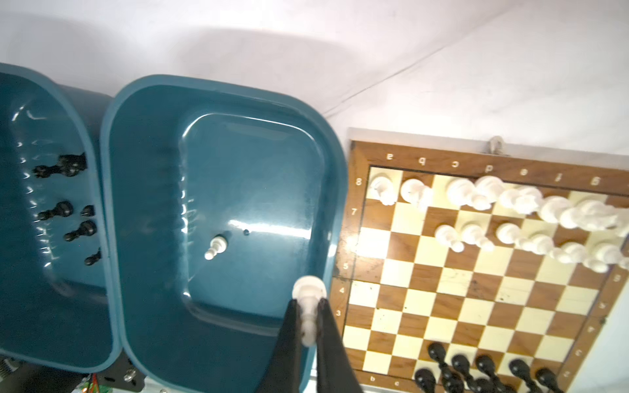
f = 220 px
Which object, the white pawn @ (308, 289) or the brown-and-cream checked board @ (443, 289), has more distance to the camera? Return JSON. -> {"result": "brown-and-cream checked board"}
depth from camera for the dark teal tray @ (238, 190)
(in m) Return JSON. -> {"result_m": 0.211}
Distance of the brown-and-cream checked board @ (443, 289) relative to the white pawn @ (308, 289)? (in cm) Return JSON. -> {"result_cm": 16.9}
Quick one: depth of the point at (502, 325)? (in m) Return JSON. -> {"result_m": 0.202}
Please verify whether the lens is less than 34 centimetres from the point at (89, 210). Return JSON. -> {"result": true}
